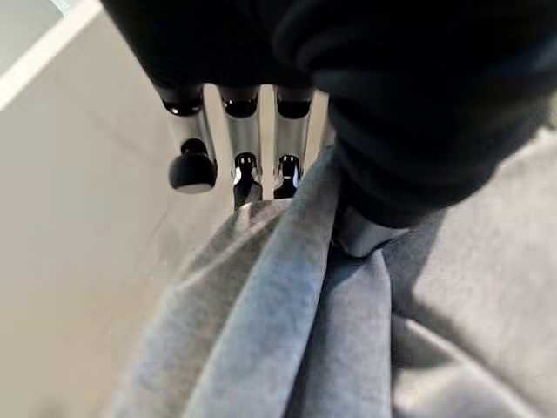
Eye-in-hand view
(1) Which is closer: the surface at (281, 211), the surface at (150, 35)?
Solution: The surface at (150, 35).
(2) From the viewpoint of this shot, is the surface at (304, 82) under 20 centimetres away?
Solution: Yes.
(3) Compute the norm of the vector from the surface at (150, 35) to the surface at (367, 191). A rough figure will do. Write numbers in words.
Solution: Seven centimetres.
(4) How far back from the lens is the surface at (355, 388)? A rough figure will do. Write numbers in words.
Solution: Nine centimetres.
(5) Q: distance between the surface at (281, 211) and the surface at (361, 404)? A rough figure will do. Write numbers in words.
Solution: Seven centimetres.
